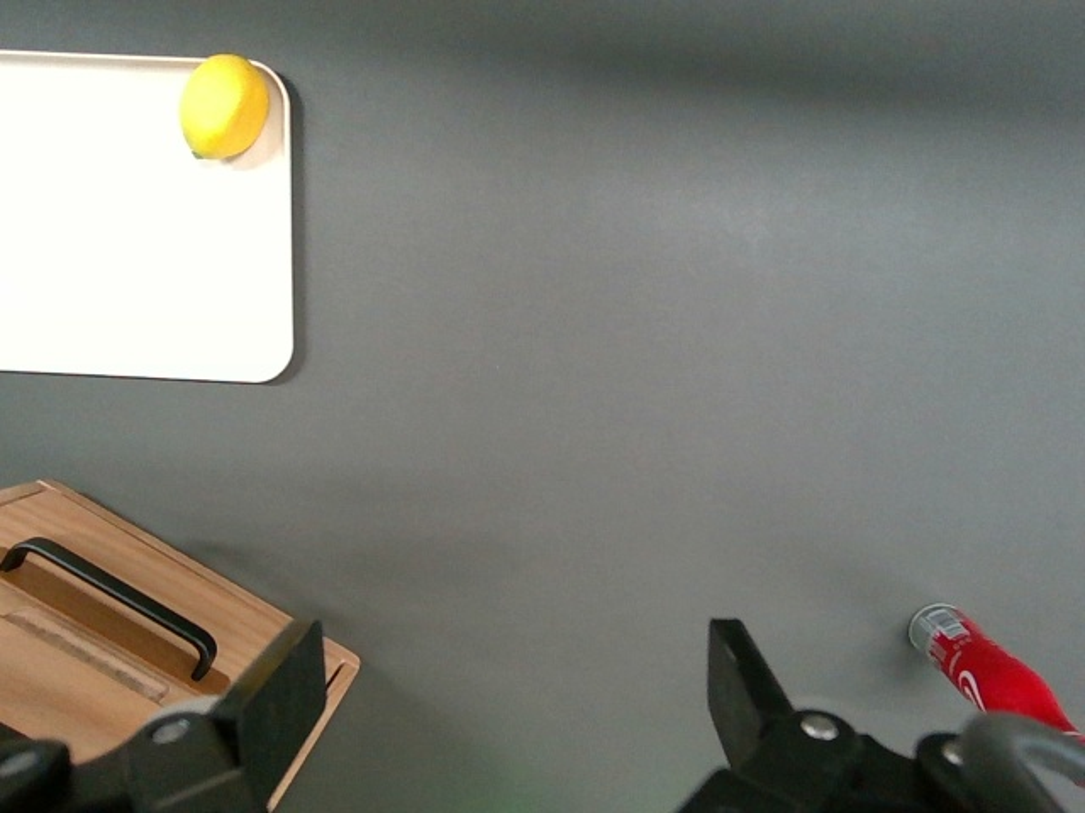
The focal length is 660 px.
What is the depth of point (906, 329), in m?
0.557
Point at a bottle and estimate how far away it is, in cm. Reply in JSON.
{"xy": [985, 673], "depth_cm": 50.8}
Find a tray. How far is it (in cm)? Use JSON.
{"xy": [148, 254], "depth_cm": 55.2}
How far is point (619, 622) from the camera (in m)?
0.604
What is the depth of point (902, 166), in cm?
53.5
